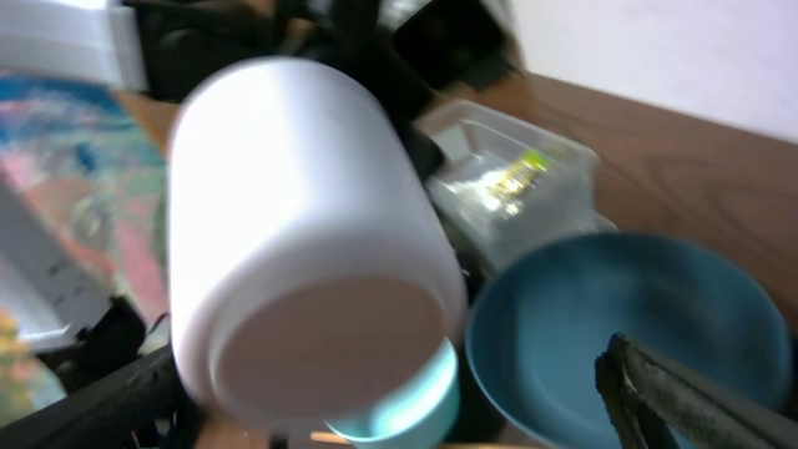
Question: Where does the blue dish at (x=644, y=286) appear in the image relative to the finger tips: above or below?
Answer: above

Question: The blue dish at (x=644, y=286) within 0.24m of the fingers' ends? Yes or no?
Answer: no

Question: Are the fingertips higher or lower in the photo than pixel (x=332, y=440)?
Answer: higher

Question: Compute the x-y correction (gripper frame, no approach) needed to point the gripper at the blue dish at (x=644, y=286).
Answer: right: 0.211m and down: 0.121m

